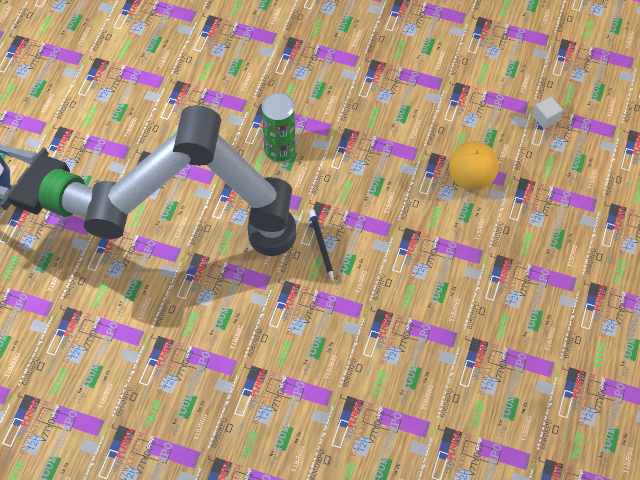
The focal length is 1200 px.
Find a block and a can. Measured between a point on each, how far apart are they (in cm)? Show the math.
Block: at (547, 112), depth ≈ 205.5 cm
Can: at (278, 126), depth ≈ 194.6 cm
Offset across the image ≈ 45.8 cm
Depth offset = 205.5 - 194.6 = 10.9 cm
Straight-line distance = sqrt(offset across the image^2 + depth offset^2) = sqrt(45.8^2 + 10.9^2) = 47.1 cm
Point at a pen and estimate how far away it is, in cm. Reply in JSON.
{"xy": [321, 243], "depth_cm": 195.7}
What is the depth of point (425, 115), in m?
2.092
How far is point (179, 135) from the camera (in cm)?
171.4
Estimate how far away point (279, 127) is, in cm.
194.8
